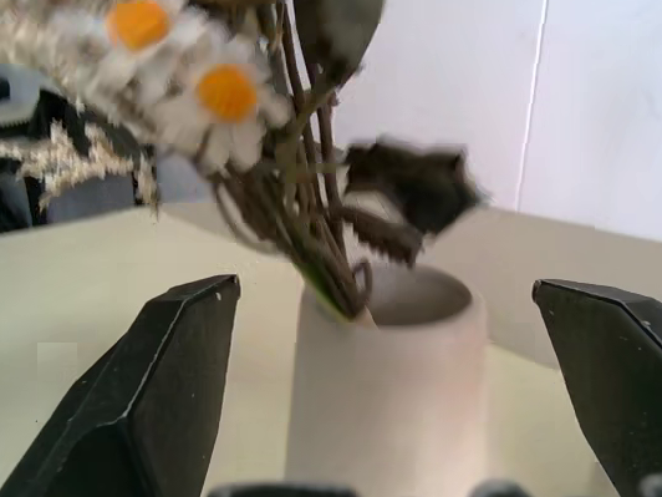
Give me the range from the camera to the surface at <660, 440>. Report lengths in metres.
Looks like 0.066 m.
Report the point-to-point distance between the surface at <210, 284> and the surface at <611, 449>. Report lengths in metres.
About 0.074 m apart.
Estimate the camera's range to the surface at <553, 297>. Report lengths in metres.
Its depth is about 0.097 m.
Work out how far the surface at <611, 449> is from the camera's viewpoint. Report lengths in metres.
Approximately 0.077 m.
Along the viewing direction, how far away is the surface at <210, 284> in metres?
Roughly 0.092 m from the viewpoint.
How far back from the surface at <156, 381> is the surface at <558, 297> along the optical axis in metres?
About 0.030 m further away.
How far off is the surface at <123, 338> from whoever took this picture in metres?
I'd say 0.070 m.
